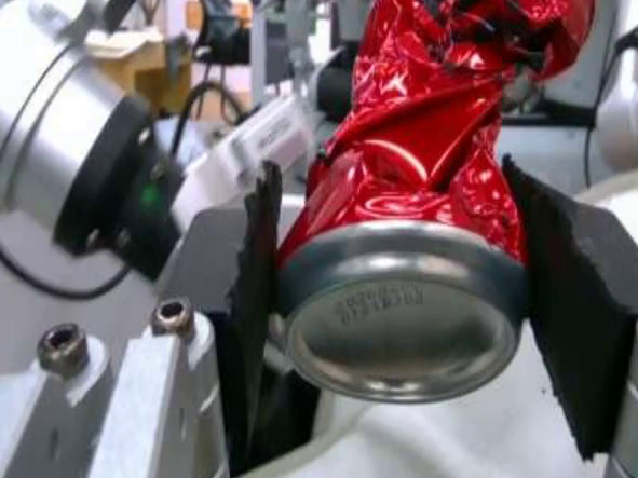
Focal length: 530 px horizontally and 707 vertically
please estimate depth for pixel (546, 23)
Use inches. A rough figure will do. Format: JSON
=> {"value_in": 5}
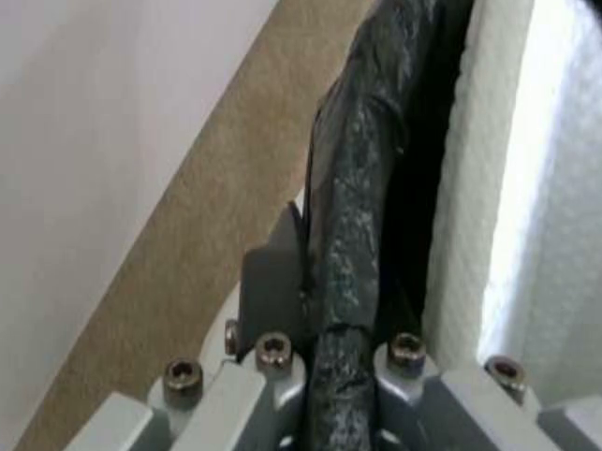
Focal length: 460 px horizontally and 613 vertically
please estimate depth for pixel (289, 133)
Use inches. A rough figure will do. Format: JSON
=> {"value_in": 26}
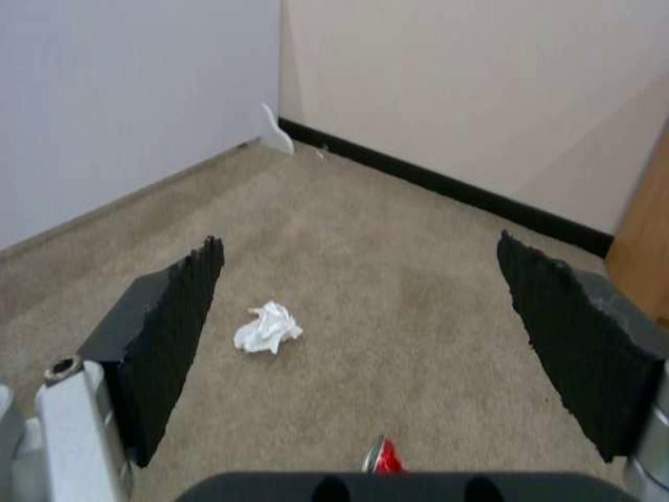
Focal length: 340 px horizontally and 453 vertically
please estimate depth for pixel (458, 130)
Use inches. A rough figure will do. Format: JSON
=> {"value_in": 42}
